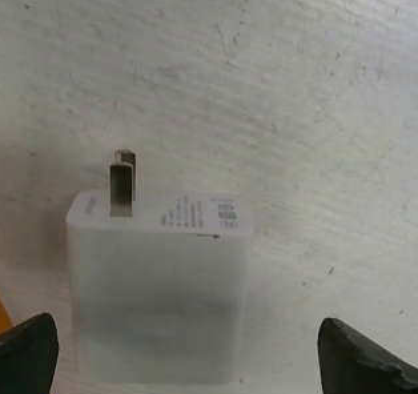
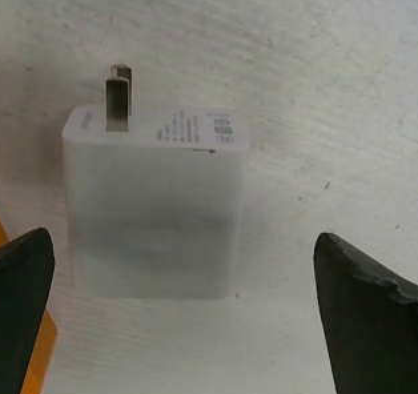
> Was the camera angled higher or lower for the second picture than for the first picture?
Lower.
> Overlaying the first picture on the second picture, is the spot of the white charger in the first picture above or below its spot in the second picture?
Below.
